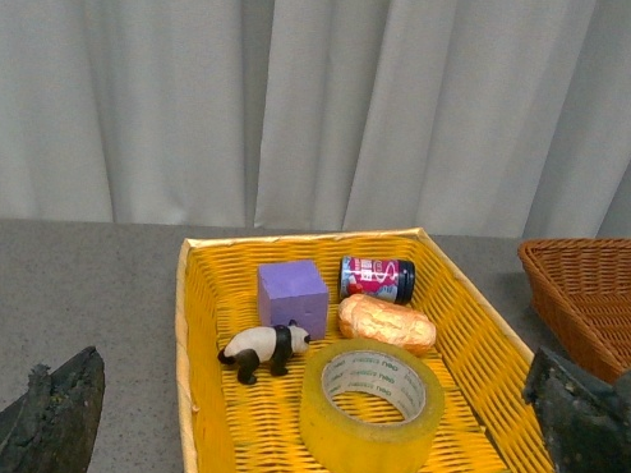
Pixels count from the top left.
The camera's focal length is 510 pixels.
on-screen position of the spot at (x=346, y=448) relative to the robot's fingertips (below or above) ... Below
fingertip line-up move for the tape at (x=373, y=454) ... Right: 0.070 m, then down: 0.233 m
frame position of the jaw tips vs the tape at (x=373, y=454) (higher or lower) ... Higher
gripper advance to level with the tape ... 0.174 m
